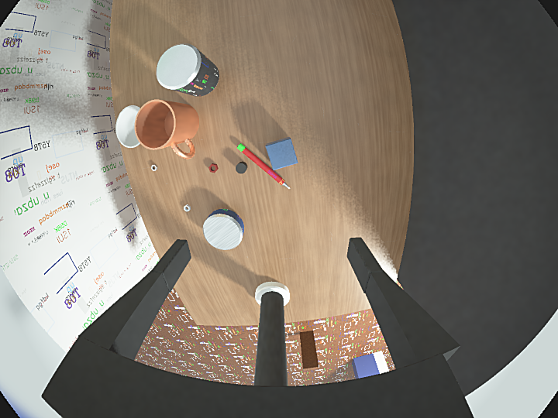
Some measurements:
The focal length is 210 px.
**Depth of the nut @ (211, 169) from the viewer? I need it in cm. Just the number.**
38.4

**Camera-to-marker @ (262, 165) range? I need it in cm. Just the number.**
37.8

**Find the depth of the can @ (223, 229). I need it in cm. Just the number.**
40.3

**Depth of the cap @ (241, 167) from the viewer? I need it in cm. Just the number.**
37.2

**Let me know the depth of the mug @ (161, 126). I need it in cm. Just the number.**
33.6

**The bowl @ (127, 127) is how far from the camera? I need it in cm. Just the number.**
34.1

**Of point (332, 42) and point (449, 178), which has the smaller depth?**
point (332, 42)

